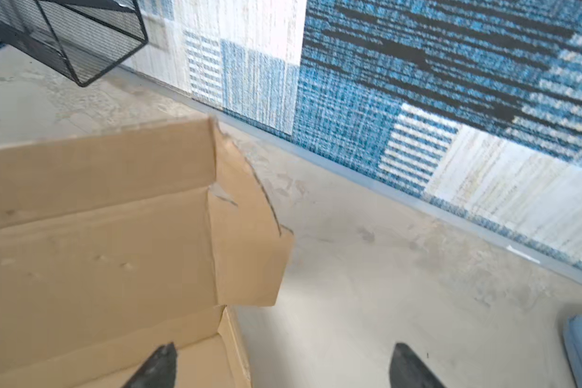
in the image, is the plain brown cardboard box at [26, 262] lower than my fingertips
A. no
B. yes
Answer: A.
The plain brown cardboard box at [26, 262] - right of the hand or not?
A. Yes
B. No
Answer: B.
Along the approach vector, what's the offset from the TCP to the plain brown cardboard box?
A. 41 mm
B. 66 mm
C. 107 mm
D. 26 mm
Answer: B.
